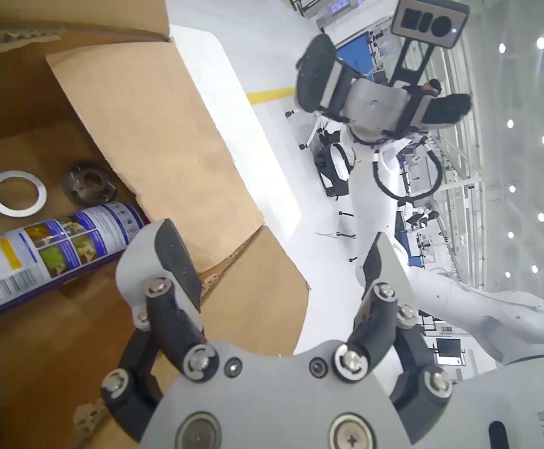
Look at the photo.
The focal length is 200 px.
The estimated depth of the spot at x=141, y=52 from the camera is 7 inches.
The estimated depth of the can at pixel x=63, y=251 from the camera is 7 inches.
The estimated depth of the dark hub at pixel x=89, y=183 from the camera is 9 inches.
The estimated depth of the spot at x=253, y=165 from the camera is 22 inches.
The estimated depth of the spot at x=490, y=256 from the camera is 206 inches.
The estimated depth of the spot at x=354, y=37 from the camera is 185 inches.
